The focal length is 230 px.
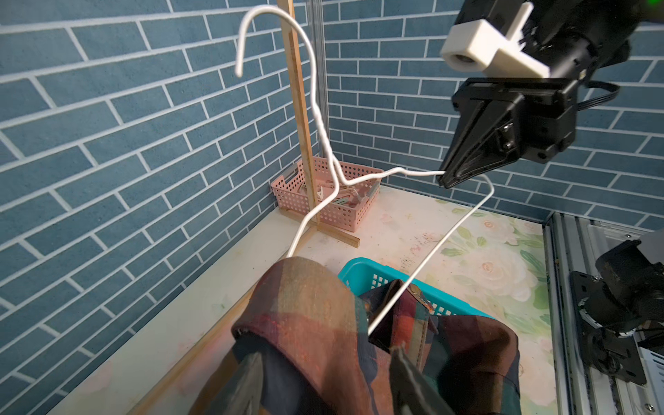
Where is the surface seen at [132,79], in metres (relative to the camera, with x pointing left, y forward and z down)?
(0.310, 0.376, -0.218)

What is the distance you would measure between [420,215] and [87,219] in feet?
2.359

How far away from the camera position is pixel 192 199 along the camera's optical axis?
51.5 cm

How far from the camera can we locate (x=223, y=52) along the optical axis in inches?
19.21

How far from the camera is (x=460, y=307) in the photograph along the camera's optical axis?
1.150ft

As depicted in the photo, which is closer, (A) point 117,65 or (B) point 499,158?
(B) point 499,158

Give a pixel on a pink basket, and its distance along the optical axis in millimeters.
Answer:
(343, 217), 605 millimeters

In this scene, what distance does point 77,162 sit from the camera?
13.72 inches

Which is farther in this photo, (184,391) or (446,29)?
(446,29)

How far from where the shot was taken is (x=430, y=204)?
2.289ft

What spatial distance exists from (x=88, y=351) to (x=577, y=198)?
1.107m

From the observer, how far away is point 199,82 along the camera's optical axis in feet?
1.519

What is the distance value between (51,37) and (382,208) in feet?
2.247

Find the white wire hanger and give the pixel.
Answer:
(425,262)

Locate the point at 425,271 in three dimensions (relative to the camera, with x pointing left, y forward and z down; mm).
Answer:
(-227, 522, 105)

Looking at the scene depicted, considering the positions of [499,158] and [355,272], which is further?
[355,272]

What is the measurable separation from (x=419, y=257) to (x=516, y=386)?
29.2cm

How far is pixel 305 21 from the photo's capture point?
2.145 feet

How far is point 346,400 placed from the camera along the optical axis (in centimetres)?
9.8
